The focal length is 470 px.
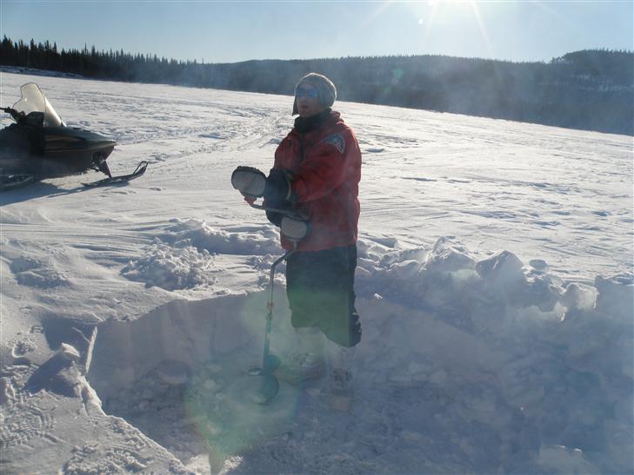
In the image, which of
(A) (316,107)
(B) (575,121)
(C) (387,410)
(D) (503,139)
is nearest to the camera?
(A) (316,107)

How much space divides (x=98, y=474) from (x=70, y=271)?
1.72 m

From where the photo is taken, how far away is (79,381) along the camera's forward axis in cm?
204

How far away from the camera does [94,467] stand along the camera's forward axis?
1.66 metres

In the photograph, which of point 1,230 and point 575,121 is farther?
point 575,121

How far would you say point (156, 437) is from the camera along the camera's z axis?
83.7 inches

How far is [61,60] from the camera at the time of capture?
3788 centimetres

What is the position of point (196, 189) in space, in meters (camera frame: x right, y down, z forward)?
(-1.52, -0.61, 5.92)

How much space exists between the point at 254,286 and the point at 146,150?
6073 millimetres

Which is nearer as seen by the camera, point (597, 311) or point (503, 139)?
point (597, 311)

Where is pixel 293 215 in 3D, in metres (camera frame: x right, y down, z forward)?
(-0.10, -0.09, 2.04)

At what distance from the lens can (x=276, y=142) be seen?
396 inches

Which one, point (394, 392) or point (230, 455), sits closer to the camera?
point (230, 455)

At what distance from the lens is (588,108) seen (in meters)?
35.5

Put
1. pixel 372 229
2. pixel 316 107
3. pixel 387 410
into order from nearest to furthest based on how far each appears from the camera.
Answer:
pixel 316 107
pixel 387 410
pixel 372 229

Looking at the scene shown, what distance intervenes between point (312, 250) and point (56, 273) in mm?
1802

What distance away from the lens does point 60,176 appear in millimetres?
5883

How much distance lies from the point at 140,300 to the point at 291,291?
0.99 m

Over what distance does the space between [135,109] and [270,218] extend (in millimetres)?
12455

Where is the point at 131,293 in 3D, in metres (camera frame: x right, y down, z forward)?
(-1.12, 0.34, 2.81)

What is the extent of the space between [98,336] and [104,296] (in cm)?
38

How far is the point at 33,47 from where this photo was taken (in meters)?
38.8

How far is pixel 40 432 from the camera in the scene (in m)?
1.76
